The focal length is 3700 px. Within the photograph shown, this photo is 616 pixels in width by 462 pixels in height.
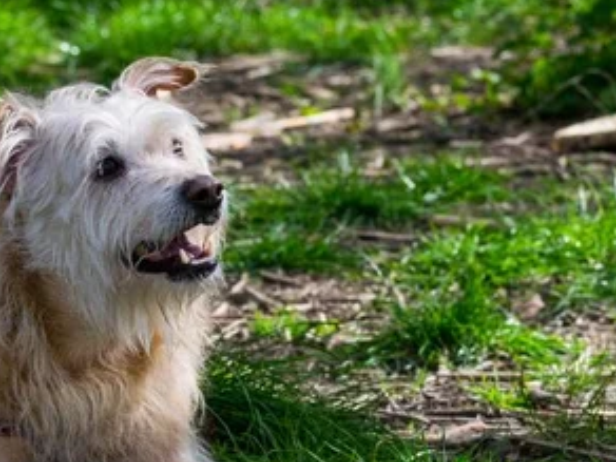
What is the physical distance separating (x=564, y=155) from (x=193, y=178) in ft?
21.8

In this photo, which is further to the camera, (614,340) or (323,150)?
(323,150)

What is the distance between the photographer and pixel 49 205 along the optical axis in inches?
329

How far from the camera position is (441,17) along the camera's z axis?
19.6m

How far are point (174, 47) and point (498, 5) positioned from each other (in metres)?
2.25

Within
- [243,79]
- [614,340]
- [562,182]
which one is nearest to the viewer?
[614,340]

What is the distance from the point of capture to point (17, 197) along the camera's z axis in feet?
27.4

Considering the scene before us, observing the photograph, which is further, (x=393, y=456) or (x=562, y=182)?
(x=562, y=182)

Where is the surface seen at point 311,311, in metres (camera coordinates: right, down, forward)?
(0.01, 0.25, 11.66)

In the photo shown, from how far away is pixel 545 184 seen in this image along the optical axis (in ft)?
45.1

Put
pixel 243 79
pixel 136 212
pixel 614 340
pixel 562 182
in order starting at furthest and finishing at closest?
pixel 243 79 > pixel 562 182 > pixel 614 340 > pixel 136 212

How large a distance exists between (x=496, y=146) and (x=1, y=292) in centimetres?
683

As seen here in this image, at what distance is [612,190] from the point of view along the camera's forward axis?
13226 mm

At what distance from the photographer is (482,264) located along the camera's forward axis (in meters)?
11.9

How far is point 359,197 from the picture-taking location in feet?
43.3

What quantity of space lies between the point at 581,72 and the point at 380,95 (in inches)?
37.5

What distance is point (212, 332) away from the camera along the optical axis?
439 inches

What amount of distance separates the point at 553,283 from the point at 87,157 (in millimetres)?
3761

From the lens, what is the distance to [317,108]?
16501mm

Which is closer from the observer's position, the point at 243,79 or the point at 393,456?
the point at 393,456

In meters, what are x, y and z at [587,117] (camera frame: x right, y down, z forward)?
(1.18, -0.48, 15.63)

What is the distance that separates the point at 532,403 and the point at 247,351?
1.09 meters

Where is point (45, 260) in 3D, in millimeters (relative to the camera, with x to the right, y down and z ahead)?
(-594, 67, 8373)
